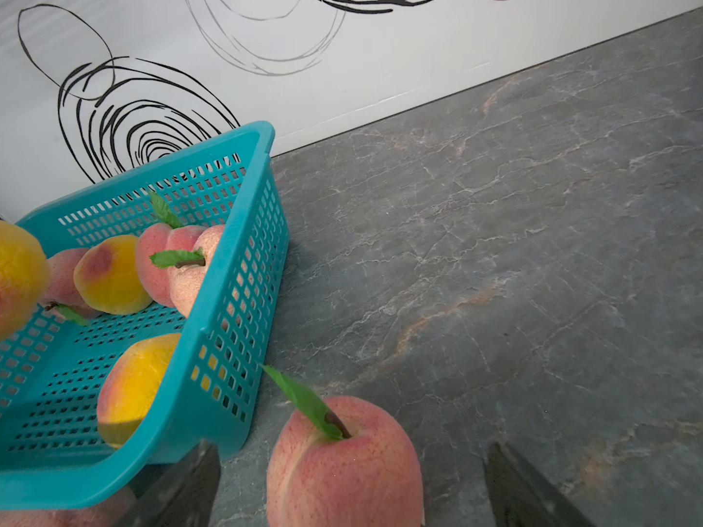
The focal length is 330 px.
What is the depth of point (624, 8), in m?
0.373
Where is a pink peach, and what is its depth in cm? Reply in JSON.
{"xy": [344, 464], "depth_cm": 13.3}
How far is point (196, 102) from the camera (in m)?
0.486
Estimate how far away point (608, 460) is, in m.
0.154
